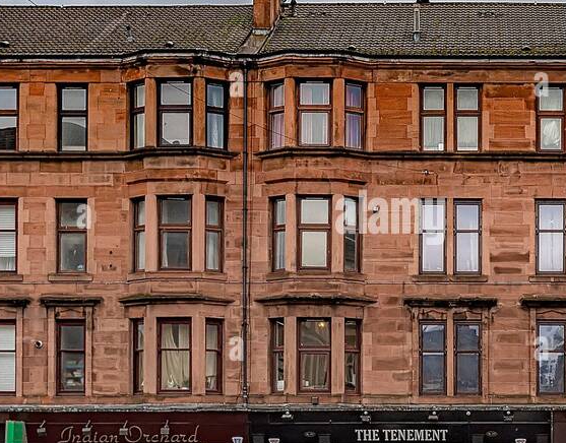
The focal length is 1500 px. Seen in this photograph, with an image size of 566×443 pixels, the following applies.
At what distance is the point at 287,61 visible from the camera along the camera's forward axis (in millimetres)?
40864

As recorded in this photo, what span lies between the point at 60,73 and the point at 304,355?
10.2 meters

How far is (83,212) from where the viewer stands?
41.7m

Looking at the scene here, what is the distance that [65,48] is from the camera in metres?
42.4

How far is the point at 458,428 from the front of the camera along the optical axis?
40.0 metres

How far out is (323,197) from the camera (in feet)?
134

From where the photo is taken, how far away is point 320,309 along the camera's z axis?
132ft

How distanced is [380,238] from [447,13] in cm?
792

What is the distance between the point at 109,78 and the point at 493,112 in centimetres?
1059

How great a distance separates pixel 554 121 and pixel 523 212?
267 centimetres

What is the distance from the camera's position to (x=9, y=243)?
42.0 m

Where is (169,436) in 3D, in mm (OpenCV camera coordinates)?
(-3051, 5775, 40483)

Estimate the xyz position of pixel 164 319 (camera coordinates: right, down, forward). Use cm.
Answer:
(-320, 265, 4084)

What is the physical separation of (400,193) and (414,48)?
414 centimetres

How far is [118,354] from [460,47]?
41.6 feet

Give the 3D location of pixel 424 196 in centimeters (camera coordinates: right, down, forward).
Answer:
(387, -69, 4102)

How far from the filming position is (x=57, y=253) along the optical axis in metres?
41.8

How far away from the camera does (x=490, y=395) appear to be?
132 ft
